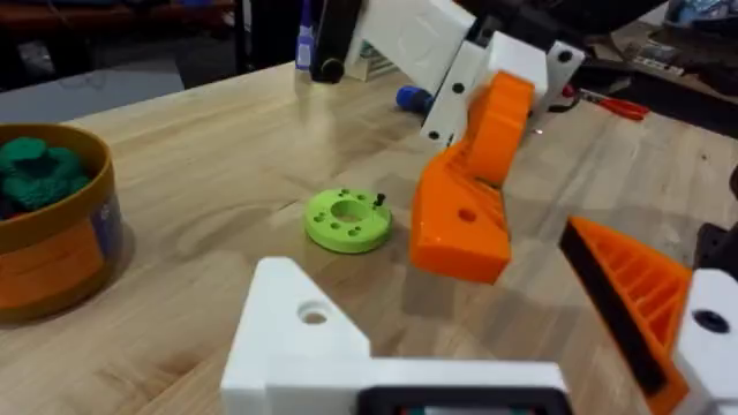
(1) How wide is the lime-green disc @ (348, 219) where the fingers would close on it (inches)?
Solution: 3.4 inches
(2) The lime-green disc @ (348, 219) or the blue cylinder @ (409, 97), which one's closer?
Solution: the lime-green disc
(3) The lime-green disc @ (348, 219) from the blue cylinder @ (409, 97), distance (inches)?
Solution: 12.2 inches
